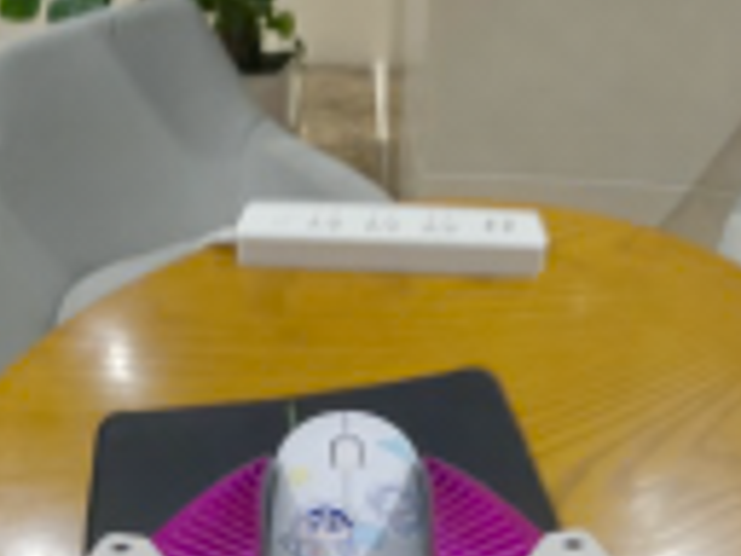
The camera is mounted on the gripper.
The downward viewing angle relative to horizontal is 40 deg.
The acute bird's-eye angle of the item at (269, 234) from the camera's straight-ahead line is 90 deg.
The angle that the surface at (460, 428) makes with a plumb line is 89 deg.
